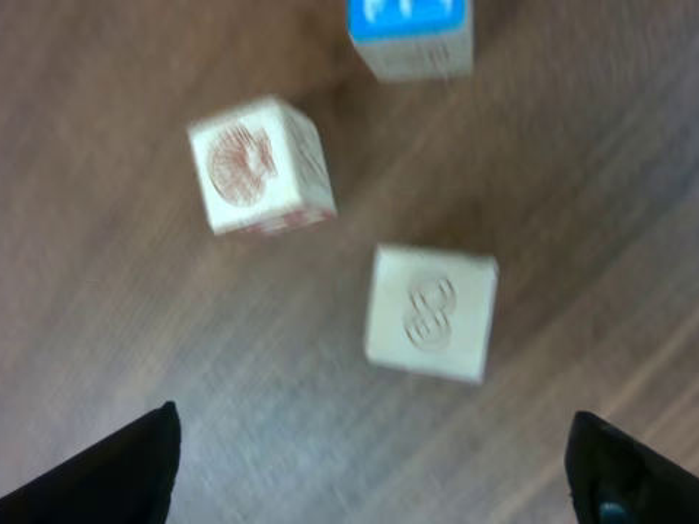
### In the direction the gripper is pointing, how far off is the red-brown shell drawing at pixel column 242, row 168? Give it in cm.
Roughly 5.7 cm

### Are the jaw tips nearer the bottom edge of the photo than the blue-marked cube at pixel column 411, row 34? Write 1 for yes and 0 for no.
1

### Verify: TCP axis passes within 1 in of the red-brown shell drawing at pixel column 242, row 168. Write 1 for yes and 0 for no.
0

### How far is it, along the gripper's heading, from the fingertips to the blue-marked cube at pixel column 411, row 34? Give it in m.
Roughly 0.059 m

